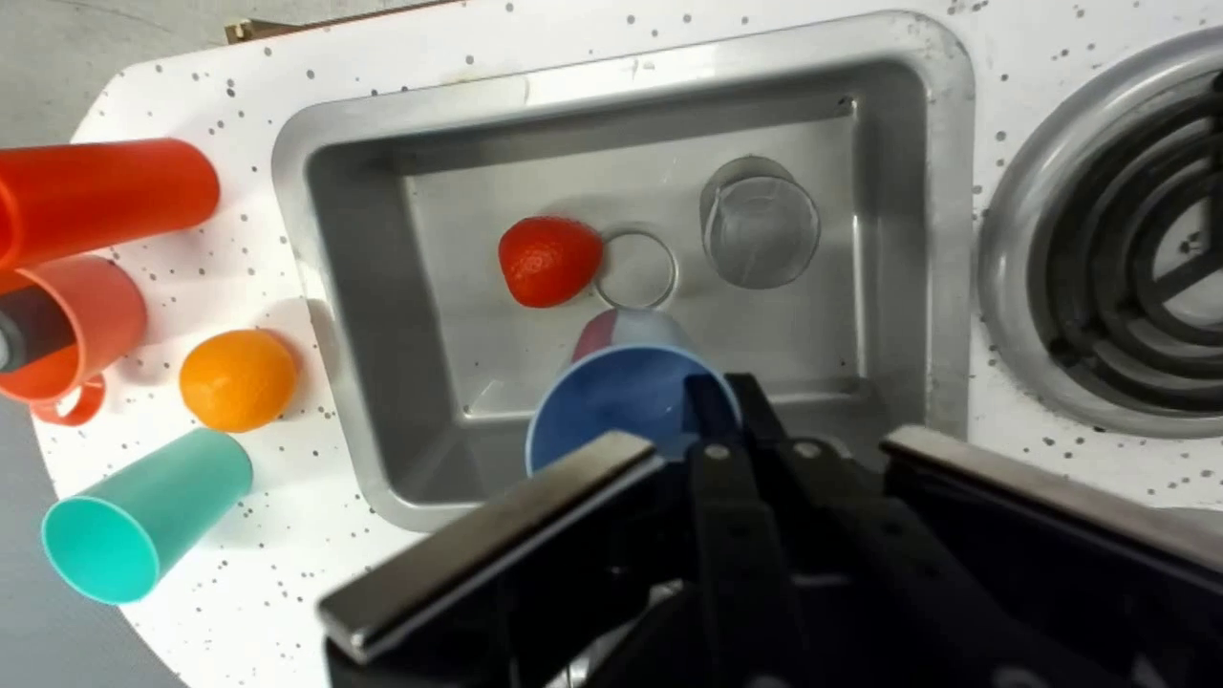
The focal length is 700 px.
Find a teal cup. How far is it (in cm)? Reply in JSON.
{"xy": [154, 511], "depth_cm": 27.0}
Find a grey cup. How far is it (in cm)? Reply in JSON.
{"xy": [761, 229], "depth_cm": 25.4}
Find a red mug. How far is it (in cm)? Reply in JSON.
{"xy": [106, 311], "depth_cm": 28.0}
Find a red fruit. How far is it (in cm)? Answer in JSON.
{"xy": [549, 260], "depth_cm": 30.0}
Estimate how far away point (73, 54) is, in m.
0.921
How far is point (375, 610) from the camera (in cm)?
8.5
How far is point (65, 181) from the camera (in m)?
0.218
